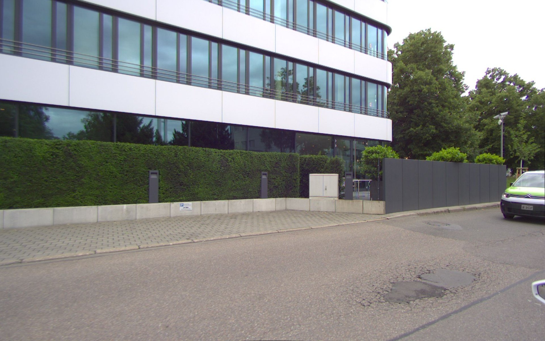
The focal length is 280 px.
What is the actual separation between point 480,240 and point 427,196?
210 inches

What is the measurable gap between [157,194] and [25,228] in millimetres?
3204

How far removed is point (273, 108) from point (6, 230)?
10.3m

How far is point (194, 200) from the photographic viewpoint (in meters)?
9.44

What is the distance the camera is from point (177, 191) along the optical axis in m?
9.20

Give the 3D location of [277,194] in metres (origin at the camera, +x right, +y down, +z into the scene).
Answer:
(0.11, 0.85, 11.29)

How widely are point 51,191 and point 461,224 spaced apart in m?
11.6

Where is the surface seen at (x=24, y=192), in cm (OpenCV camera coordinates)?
(-648, 49, 726)

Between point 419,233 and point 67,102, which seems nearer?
point 419,233

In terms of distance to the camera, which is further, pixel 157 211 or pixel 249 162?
pixel 249 162

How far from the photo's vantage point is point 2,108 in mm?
27325

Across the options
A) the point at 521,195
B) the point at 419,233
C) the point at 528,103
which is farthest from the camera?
the point at 528,103

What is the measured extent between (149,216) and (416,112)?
26224mm

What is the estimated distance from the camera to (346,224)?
7.99m

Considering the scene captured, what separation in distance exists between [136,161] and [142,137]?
23562mm

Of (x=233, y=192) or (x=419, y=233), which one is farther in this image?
(x=233, y=192)

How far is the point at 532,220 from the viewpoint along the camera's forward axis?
906cm

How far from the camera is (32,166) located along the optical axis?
7.29 metres

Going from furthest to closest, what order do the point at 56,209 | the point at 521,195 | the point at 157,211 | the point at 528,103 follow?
1. the point at 528,103
2. the point at 521,195
3. the point at 157,211
4. the point at 56,209

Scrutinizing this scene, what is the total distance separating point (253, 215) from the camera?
30.1 ft

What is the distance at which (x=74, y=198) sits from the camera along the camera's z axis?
25.5 feet

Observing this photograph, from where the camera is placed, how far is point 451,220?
8.73 m

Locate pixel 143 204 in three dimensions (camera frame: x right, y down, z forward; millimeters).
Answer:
(-4045, 946, 8612)
